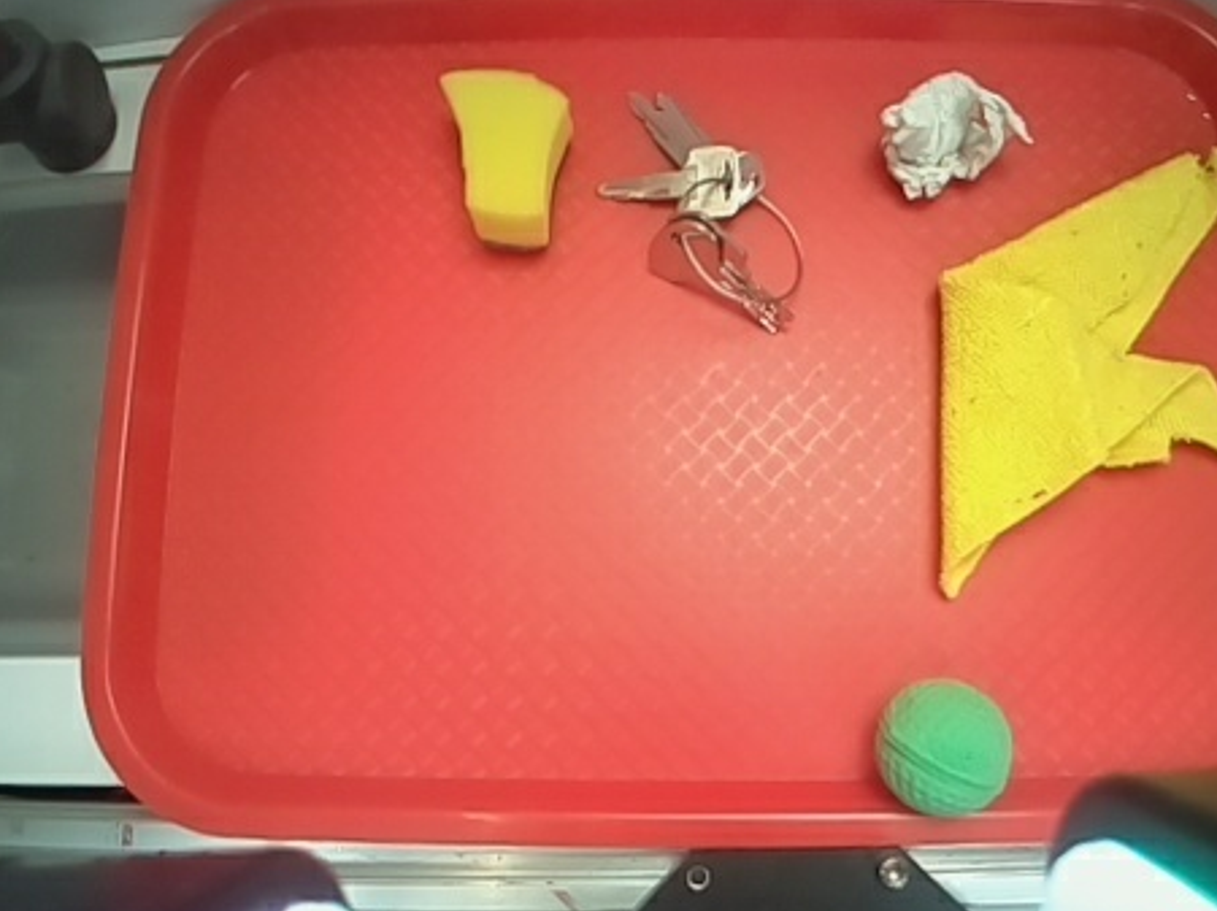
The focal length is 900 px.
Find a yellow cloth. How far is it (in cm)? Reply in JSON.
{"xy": [1064, 374], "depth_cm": 28.8}
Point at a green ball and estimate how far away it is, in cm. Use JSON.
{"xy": [947, 747], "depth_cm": 27.1}
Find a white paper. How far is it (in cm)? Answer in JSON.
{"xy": [953, 131], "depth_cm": 30.1}
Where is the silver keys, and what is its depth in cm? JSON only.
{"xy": [715, 209], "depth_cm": 30.9}
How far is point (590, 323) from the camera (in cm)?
31.0
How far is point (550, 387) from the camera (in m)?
0.307
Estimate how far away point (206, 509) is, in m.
0.298
